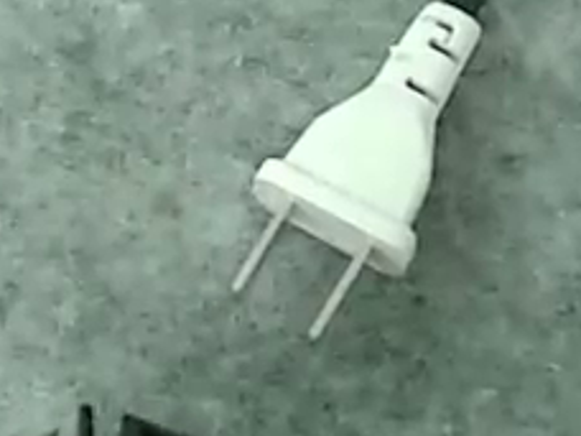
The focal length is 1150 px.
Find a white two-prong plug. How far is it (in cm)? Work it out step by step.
Location: (355, 177)
Edge pixels: (296, 145), (428, 186)
Apparent span = √((428 - 296)² + (186 - 145)²) = 138 px
True span ≈ 1.8 cm
Depth = focal length · true span / apparent span = 1150 · 1.8 / 138 = 15.0 cm
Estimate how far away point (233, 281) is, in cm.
15.7
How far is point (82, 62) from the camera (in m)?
0.17
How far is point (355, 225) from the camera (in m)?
0.14
